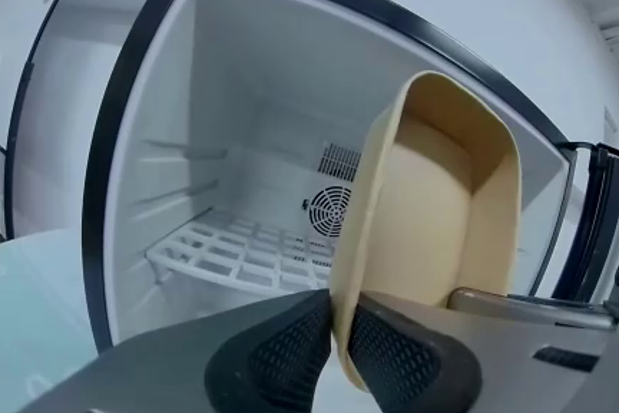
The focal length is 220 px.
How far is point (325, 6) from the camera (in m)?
0.106
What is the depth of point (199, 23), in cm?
10.8
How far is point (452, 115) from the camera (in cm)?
14.2
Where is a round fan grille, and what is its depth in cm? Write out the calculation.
Pixel: (333, 207)
Opposite edges: (319, 232), (333, 185)
Apparent span = √((333 − 319)² + (232 − 185)²) = 49 px
True span ≈ 7.6 cm
Distance from the camera = focal length × true span / apparent span = 220 × 7.6 / 49 = 34.1 cm
